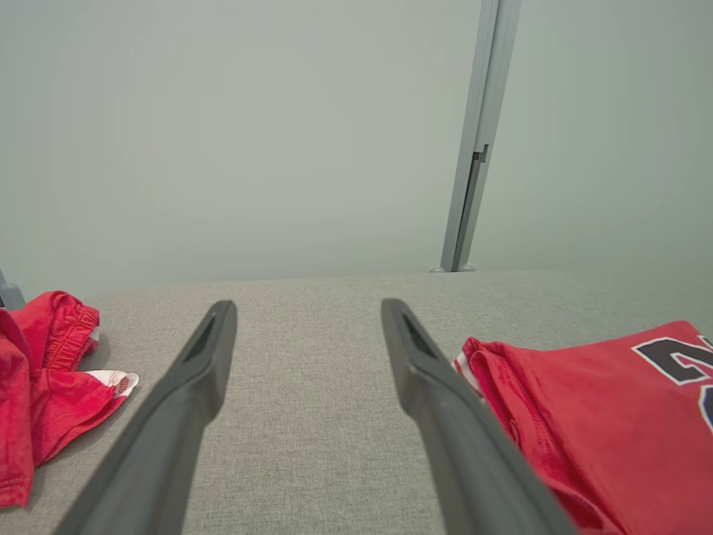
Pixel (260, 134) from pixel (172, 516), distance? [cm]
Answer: 70.1 cm
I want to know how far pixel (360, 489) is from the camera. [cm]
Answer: 22.3 cm
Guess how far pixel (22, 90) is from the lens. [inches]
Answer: 22.5 in
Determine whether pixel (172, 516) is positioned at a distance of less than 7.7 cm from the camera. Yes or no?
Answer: yes
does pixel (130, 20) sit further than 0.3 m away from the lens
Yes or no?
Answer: yes
